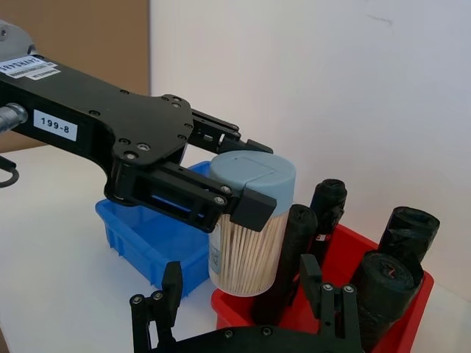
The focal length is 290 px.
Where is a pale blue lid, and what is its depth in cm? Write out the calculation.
Location: (262, 172)
Edge pixels: (224, 153), (293, 195)
Apparent span = sqrt((293 - 224)^2 + (195 - 153)^2) = 81 px
Real span ≈ 4.8 cm
Depth = focal length * real span / apparent span = 290 * 4.8 / 81 = 17.2 cm
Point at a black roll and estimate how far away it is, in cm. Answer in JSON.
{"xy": [411, 229], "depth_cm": 30.1}
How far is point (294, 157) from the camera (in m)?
0.58
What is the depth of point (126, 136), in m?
0.13
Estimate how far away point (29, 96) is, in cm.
12.9
